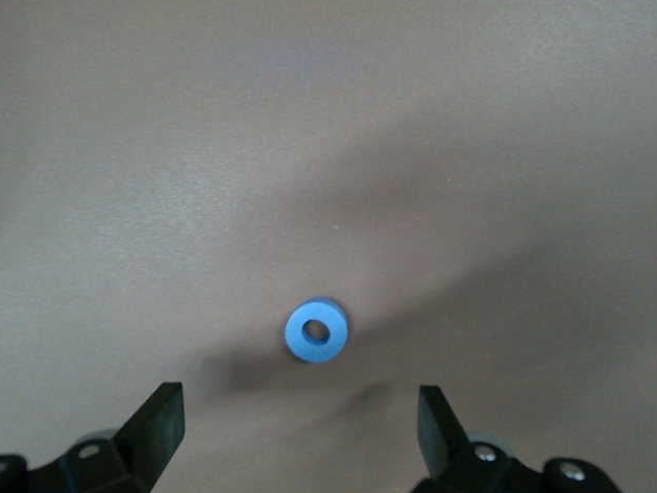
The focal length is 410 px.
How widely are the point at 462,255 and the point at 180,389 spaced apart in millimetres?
120

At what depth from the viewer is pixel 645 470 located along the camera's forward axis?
0.173 m

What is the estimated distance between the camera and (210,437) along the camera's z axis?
0.177 metres

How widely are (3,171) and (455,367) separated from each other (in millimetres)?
203

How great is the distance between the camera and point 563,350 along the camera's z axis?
6.57 inches

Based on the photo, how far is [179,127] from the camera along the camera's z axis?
6.30 inches

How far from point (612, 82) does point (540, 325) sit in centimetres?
9.9

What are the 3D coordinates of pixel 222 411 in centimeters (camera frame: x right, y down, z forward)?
(-4.6, 7.2, 17.5)

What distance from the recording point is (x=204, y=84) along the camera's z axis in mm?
158

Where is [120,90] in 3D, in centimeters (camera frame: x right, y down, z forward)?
(-8.2, -6.2, 15.9)

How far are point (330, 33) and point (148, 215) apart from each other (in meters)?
0.102

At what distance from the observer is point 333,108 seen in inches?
6.20

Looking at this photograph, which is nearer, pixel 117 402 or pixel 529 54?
pixel 529 54

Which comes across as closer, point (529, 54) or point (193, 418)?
point (529, 54)

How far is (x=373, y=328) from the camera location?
16.8 cm

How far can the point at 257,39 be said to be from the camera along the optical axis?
0.508ft

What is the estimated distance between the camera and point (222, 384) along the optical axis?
0.173 meters

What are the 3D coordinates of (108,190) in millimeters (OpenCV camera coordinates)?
(-89, -23, 164)

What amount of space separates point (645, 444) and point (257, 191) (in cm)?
19.7

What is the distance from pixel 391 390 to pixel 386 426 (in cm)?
1.7
